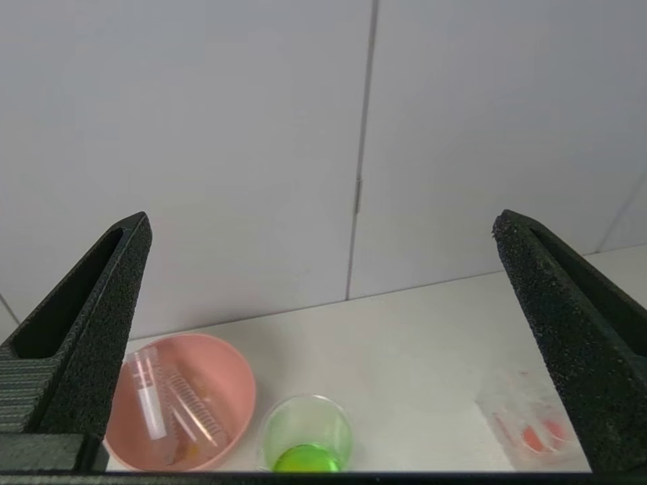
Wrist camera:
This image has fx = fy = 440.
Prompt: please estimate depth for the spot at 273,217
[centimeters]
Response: 47.4 cm

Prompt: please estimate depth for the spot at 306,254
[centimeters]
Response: 52.4 cm

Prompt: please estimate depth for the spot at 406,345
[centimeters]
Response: 54.9 cm

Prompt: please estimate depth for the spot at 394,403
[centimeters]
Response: 49.3 cm

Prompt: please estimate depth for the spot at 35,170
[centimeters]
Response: 36.3 cm

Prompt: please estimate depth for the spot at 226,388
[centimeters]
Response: 46.9 cm

